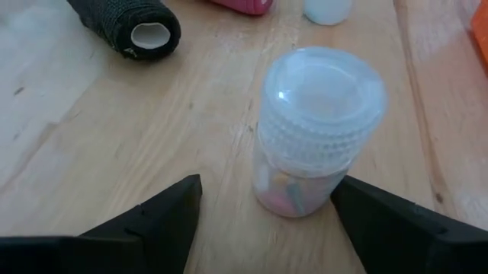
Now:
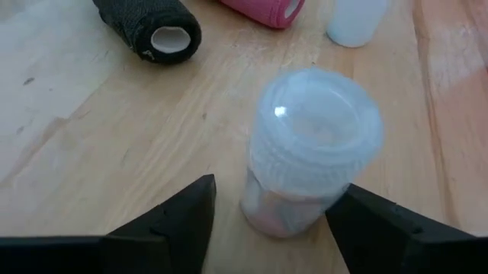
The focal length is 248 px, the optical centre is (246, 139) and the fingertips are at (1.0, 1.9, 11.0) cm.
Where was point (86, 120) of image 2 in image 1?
[77, 121]
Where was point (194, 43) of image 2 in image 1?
[174, 37]
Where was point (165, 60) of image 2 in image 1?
[147, 56]
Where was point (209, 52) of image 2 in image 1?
[191, 44]
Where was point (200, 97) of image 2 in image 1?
[185, 88]
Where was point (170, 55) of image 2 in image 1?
[152, 50]
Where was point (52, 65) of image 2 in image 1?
[40, 73]
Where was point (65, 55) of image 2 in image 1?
[51, 62]
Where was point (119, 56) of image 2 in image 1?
[104, 58]
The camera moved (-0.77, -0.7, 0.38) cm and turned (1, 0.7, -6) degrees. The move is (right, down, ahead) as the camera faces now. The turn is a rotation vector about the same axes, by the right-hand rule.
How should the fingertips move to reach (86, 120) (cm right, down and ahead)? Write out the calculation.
Match in image 1: (77, 121)
Lens distortion: small
With the camera's turn undone = (77, 121) rotated by (-1, -0.7, 6) degrees = (75, 107)
Shift in y = 107 - 120 = -13 px
Pixels from centre = 107 - 139 = -32 px
Depth = (focal length * move down - pixels from centre * move ahead) / shift = (248 * (-0.7) - (-32) * 0.38) / (-13) = (-173.6 - (-12.16)) / (-13) = -161.44 / (-13) = 12.4 cm
Right of the camera = (x - centre x) * depth / focal length = (86 - 246) * 12.4 / 248 = -8.0 cm
Down from the camera = (y - centre y) * depth / focal length = (120 - 139) * 12.4 / 248 = -0.9 cm
Offset = (right, down, depth) - fingertips = (-8.0, -0.9, 12.4) - (1.0, 1.9, 11.0) = (-9.0, -2.8, 1.4) cm
Would the fingertips close on that exact spot? no
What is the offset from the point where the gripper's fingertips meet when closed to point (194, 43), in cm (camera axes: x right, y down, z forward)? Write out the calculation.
Match in image 1: (174, 37)
Lens distortion: small
With the camera's turn undone = (174, 37) rotated by (-1, -0.7, 6) degrees = (182, 35)
Shift in x = 182 - 194 = -12 px
Pixels from centre = 182 - 246 = -64 px
Depth = (focal length * move right - pixels from centre * move ahead) / shift = (248 * (-0.77) - (-64) * 0.38) / (-12) = (-190.96 - (-24.32)) / (-12) = -166.64 / (-12) = 13.9 cm
Right of the camera = (x - centre x) * depth / focal length = (194 - 246) * 13.9 / 248 = -2.9 cm
Down from the camera = (y - centre y) * depth / focal length = (43 - 139) * 13.9 / 248 = -5.4 cm
Offset = (right, down, depth) - fingertips = (-2.9, -5.4, 13.9) - (1.0, 1.9, 11.0) = (-3.9, -7.3, 2.9) cm
Would the fingertips close on that exact spot? no
